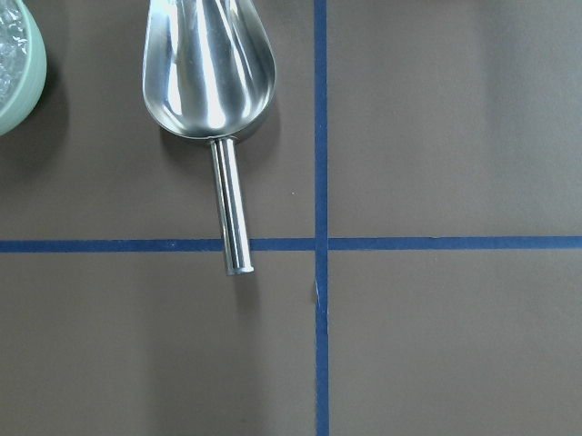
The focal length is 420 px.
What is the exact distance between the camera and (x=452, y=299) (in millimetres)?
332

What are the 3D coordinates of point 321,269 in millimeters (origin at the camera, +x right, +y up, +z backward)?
(23, -42, -334)

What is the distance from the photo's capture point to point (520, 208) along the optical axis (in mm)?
334

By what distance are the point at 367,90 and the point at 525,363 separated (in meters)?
0.250

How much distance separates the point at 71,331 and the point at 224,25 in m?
0.269

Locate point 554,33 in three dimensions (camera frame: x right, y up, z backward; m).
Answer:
(0.212, 0.149, -0.339)

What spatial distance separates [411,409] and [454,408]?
0.110ft

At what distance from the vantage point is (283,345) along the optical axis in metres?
0.333

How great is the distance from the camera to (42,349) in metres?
0.335

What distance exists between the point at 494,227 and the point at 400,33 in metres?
0.174

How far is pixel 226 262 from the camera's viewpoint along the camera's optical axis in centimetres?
28.2

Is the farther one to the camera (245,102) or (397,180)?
(397,180)

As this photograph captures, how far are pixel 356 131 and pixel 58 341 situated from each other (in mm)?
292

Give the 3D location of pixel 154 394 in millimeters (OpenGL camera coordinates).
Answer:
(-109, -141, -333)

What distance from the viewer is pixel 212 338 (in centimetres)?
33.4

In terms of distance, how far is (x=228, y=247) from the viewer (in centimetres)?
28.2

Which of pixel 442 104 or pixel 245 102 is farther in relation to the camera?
pixel 442 104

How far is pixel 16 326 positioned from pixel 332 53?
13.24 inches

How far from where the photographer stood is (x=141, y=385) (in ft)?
1.092

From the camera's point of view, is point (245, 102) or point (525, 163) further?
point (525, 163)

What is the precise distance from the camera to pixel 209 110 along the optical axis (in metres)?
0.315
